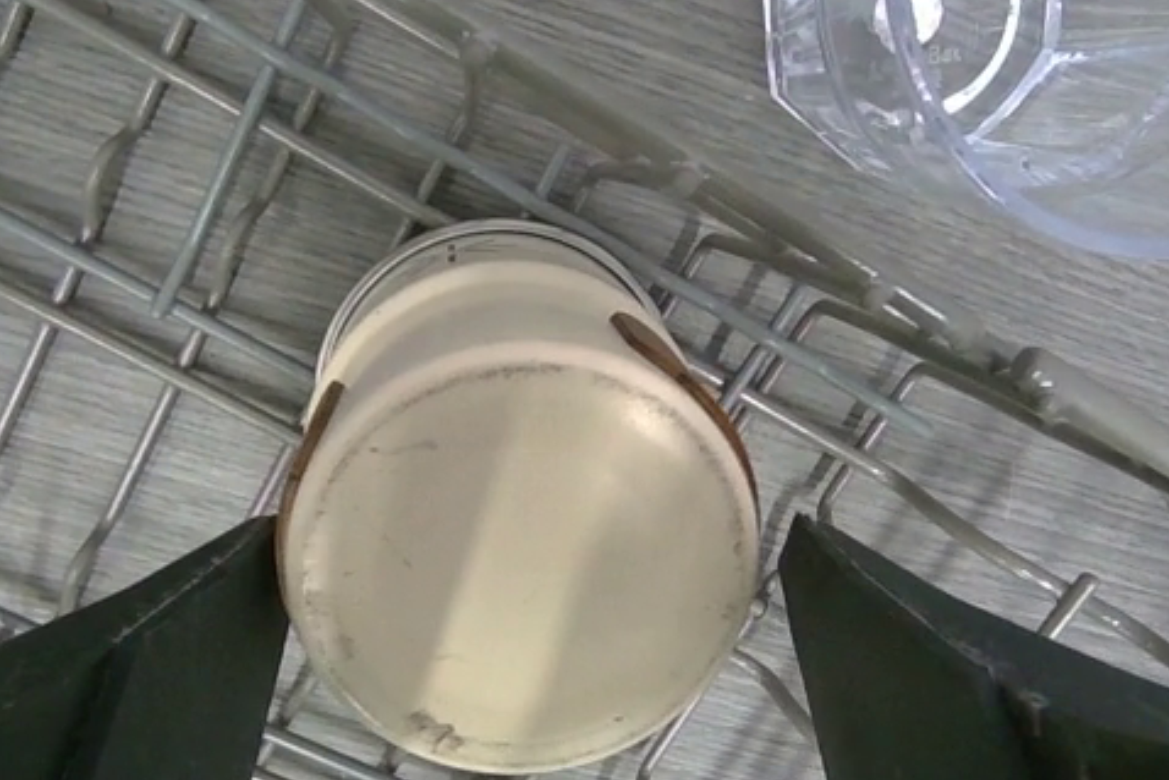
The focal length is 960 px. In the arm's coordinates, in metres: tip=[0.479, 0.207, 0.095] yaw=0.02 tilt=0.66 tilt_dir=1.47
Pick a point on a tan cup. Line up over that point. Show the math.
Tan cup: at (514, 487)
Spot straight below the gripper: (535, 539)
Gap right in the picture ~ -0.005 m
Gap up in the picture ~ 0.015 m
Picture right, in the arm's axes = (cos(yaw), sin(yaw)) = (cos(0.02), sin(0.02)) = (1.000, 0.020)
Picture up, in the arm's axes = (-sin(yaw), cos(yaw)) = (-0.020, 1.000)
Move = gap right * picture right + gap up * picture up = -0.005 * (1.000, 0.020) + 0.015 * (-0.020, 1.000) = (-0.005, 0.015) m
New position = tip + move = (0.479, 0.207) + (-0.005, 0.015) = (0.474, 0.222) m
Distance to move = sqrt((-0.005)**2 + 0.015**2) = 0.016 m
Lined up already (within 0.02 m)? 0.016 < 0.02, so yes
